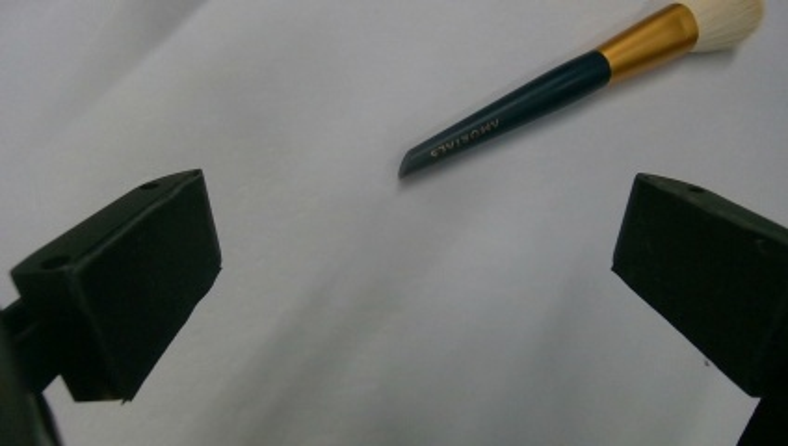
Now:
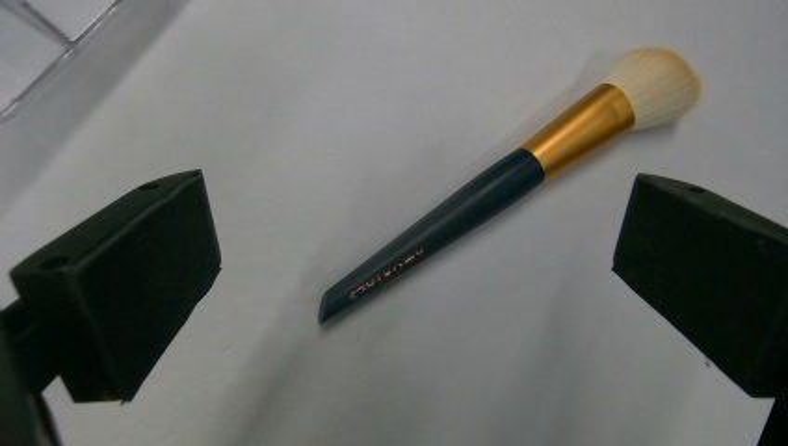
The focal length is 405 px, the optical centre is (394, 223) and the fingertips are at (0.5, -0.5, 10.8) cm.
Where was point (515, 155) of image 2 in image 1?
[587, 55]
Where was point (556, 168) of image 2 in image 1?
[621, 71]
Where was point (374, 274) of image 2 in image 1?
[453, 137]
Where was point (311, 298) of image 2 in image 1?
[391, 162]
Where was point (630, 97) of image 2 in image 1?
[697, 14]
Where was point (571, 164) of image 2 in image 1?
[634, 71]
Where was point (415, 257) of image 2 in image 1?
[490, 127]
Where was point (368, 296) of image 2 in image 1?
[447, 159]
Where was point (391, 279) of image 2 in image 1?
[469, 146]
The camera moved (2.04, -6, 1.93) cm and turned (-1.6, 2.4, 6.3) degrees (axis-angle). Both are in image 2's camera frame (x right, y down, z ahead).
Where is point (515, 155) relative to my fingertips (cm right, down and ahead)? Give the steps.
Same point in image 1: (587, 55)
Lens distortion: small
With the camera's turn undone = (587, 55) rotated by (1.6, -2.4, -6.3) degrees = (549, 26)
Disparity in y = 26 - 155 = -129 px
Pixels from centre = 26 - 223 = -197 px
Depth = (focal length * move down - pixels from centre * move ahead) / disparity = (405 * (-6) - (-197) * 1.93) / (-129) = (-2430 - (-380.21)) / (-129) = -2049.79 / (-129) = 15.9 cm
Right of the camera = (x - centre x) * depth / focal length = (515 - 394) * 15.9 / 405 = 4.8 cm
Down from the camera = (y - centre y) * depth / focal length = (155 - 223) * 15.9 / 405 = -2.7 cm
Offset = (right, down, depth) - fingertips = (4.8, -2.7, 15.9) - (0.5, -0.5, 10.8) = (4.3, -2.2, 5.1) cm
Is that point where the fingertips would close? no
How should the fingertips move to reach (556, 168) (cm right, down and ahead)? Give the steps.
Same point in image 1: (621, 71)
Lens distortion: small
With the camera's turn undone = (621, 71) rotated by (1.6, -2.4, -6.3) degrees = (583, 38)
Disparity in y = 38 - 168 = -130 px
Pixels from centre = 38 - 223 = -185 px
Depth = (focal length * move down - pixels from centre * move ahead) / disparity = (405 * (-6) - (-185) * 1.93) / (-130) = (-2430 - (-357.05)) / (-130) = -2072.95 / (-130) = 15.9 cm
Right of the camera = (x - centre x) * depth / focal length = (556 - 394) * 15.9 / 405 = 6.4 cm
Down from the camera = (y - centre y) * depth / focal length = (168 - 223) * 15.9 / 405 = -2.2 cm
Offset = (right, down, depth) - fingertips = (6.4, -2.2, 15.9) - (0.5, -0.5, 10.8) = (5.9, -1.7, 5.1) cm
Is that point where the fingertips would close? no
